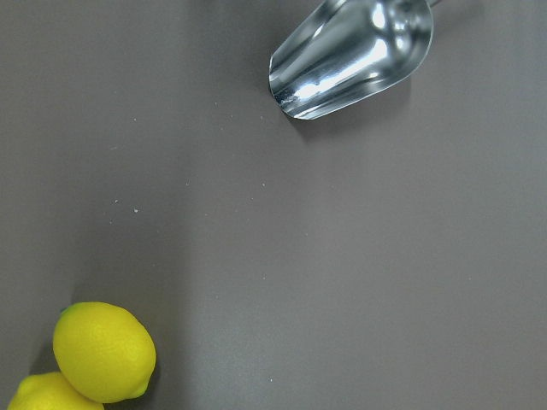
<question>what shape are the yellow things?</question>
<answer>roundish ovals</answer>
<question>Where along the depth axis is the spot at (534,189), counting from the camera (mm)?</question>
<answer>Approximately 386 mm</answer>
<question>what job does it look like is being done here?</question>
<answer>unclear, maybe picking up objects</answer>
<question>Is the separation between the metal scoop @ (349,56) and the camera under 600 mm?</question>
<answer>Yes</answer>
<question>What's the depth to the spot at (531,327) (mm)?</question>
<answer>Approximately 385 mm</answer>
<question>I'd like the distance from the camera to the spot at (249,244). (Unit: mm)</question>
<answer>Approximately 366 mm</answer>
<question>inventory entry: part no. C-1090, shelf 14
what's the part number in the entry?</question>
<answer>C-1090</answer>
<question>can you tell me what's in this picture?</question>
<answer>a shiny metal scoop near the top and two yellow lemons in the bottom left corner, all on a plain grey surface.</answer>
